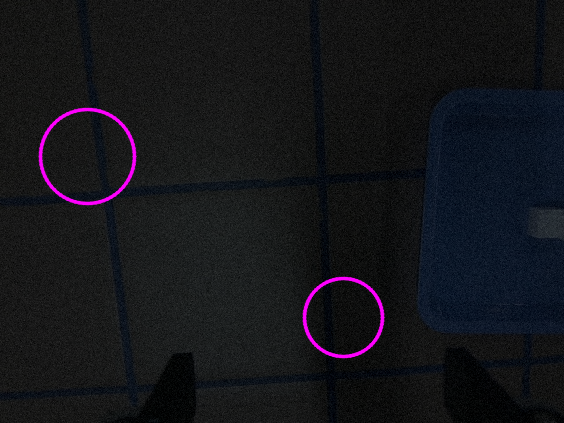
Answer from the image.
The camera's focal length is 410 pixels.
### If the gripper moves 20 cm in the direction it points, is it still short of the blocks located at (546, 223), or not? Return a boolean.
True

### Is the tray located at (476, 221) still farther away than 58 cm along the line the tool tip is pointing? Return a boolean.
False

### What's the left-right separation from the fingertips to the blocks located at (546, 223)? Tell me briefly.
My estimate is 28 cm to the right.

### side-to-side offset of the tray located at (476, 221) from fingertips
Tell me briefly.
For the tray located at (476, 221): 20 cm to the right.

